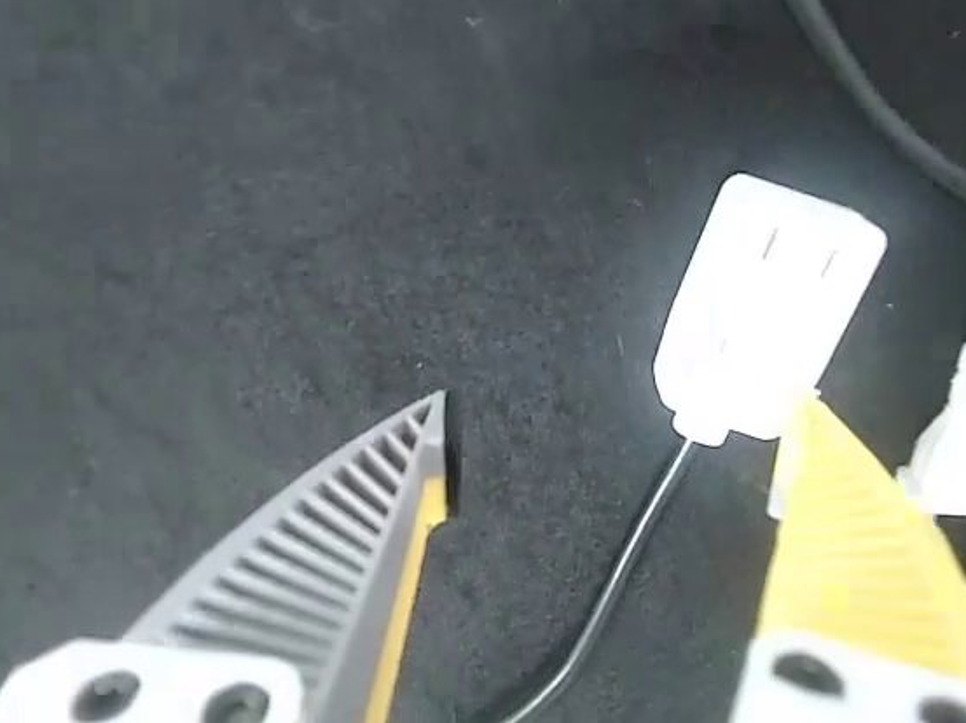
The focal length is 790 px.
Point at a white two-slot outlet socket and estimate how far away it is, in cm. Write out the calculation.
Location: (767, 313)
Endpoints: (707, 445), (811, 196)
Apparent size = sqrt((811 - 707)^2 + (445 - 196)^2) = 270 px
True size: about 5.6 cm
Depth = focal length * true size / apparent size = 790 * 5.6 / 270 = 16.4 cm
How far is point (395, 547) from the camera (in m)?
0.099
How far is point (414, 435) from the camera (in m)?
0.118
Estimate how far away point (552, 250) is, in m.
0.177
